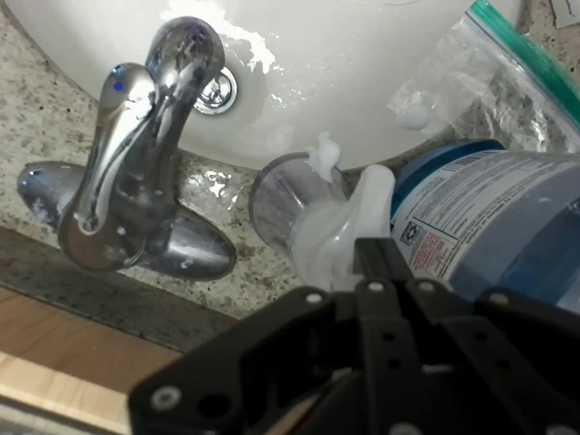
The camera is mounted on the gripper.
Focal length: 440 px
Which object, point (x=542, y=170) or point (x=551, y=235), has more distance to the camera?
point (x=542, y=170)
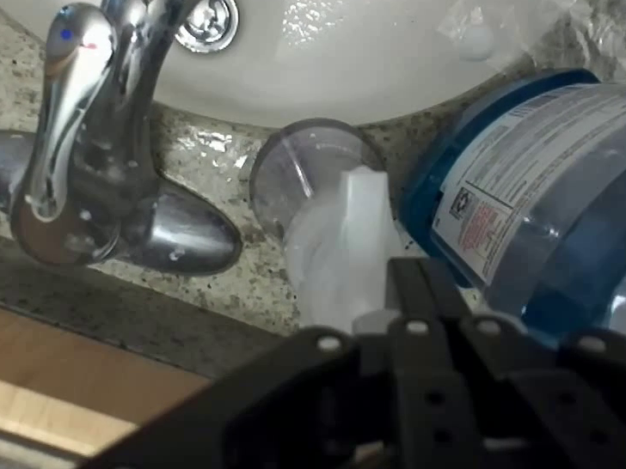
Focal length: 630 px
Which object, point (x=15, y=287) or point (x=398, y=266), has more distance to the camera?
point (x=15, y=287)
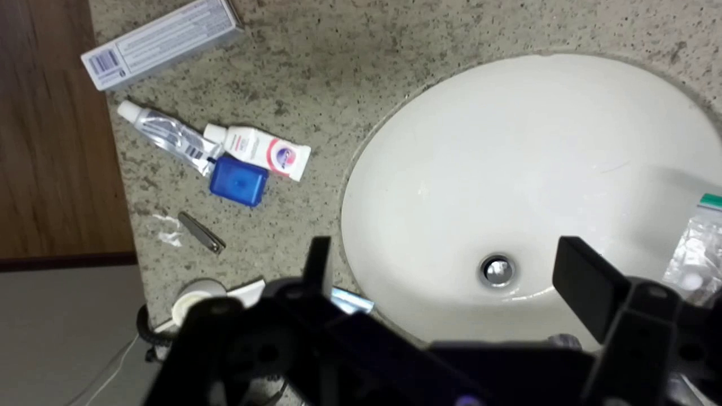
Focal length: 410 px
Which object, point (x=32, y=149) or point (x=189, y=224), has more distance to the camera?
point (x=32, y=149)
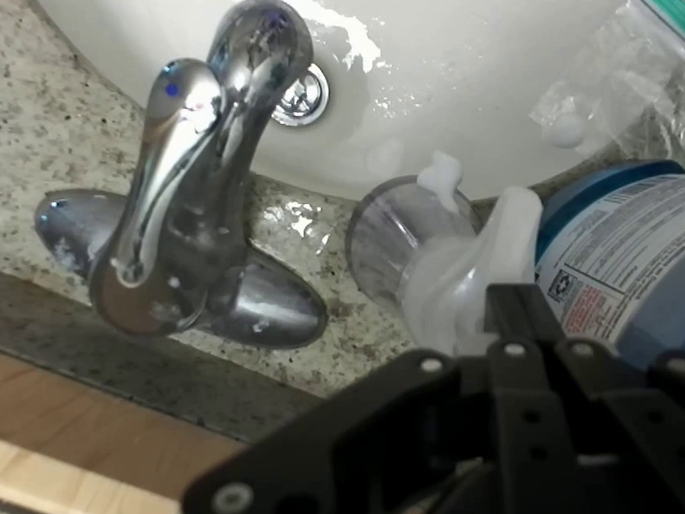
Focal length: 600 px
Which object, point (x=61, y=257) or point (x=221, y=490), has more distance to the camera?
point (x=61, y=257)
